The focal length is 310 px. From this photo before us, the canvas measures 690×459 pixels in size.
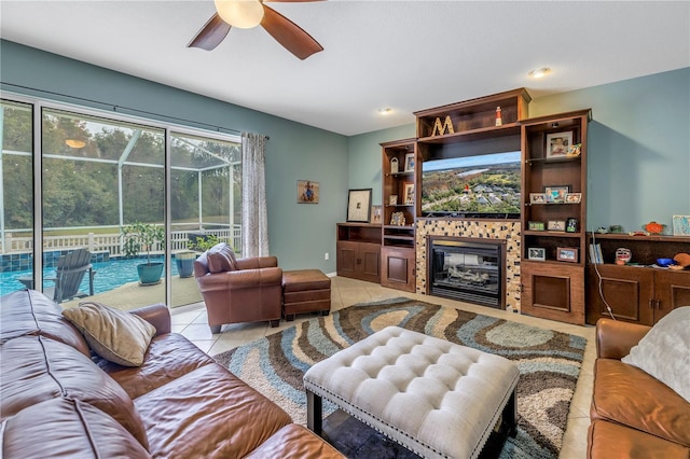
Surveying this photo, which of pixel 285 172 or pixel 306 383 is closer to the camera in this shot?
pixel 306 383

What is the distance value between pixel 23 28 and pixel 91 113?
31.3 inches

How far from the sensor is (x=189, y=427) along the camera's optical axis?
1.17m

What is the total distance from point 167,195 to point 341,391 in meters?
3.30

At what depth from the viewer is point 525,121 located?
358cm

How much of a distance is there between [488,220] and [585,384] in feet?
7.01

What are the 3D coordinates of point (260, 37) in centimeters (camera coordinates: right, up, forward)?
(-71, 161, 256)

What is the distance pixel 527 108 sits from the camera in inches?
156

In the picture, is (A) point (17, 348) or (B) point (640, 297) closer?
(A) point (17, 348)

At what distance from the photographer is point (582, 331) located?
3.14 metres

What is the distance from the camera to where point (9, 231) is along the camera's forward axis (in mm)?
2760

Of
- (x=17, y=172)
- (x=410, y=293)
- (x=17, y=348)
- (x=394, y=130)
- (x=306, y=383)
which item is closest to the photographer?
(x=17, y=348)

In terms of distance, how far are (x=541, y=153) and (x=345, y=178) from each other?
3.28m

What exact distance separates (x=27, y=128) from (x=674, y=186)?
6345 mm

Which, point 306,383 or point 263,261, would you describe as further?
point 263,261

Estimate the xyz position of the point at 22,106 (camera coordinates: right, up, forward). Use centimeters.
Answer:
(-293, 112, 278)

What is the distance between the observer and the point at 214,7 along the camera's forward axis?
2203 mm

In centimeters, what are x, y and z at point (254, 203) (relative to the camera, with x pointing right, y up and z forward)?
(-128, 37, 435)

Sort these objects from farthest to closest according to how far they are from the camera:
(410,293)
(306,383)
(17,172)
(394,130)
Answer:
(394,130), (410,293), (17,172), (306,383)

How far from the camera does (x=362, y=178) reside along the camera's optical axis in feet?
19.3

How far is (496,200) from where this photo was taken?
3.96m

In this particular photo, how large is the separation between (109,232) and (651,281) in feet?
18.4

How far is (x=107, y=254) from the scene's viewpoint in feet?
11.0
